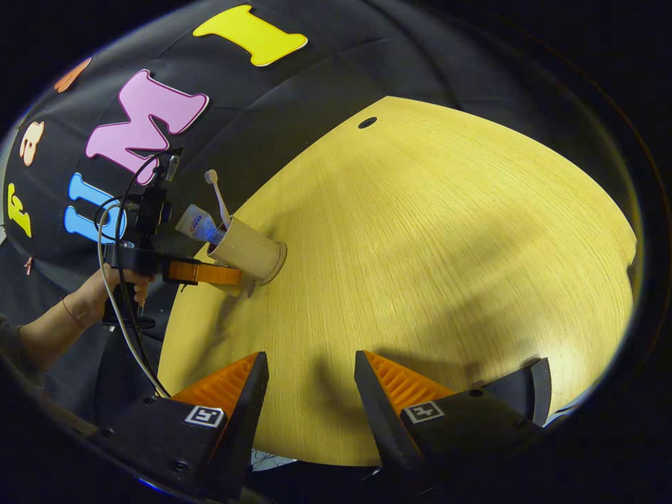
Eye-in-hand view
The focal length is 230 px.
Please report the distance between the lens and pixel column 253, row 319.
About 31.6 cm
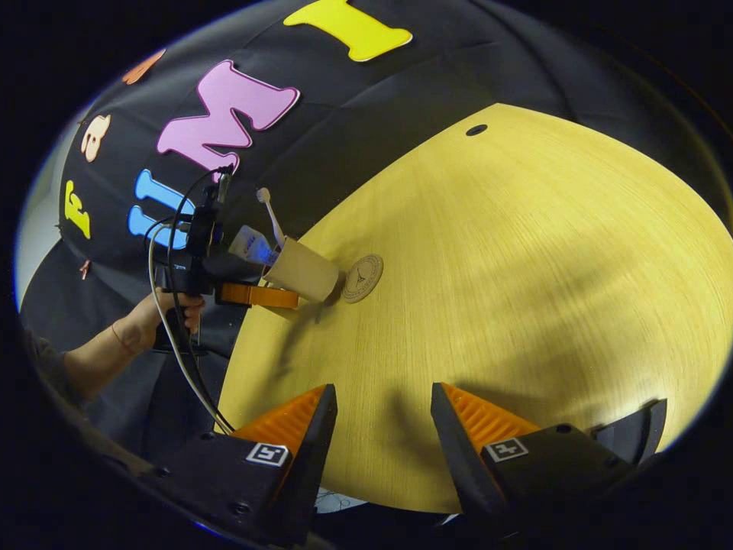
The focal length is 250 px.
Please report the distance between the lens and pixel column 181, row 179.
About 51.1 cm
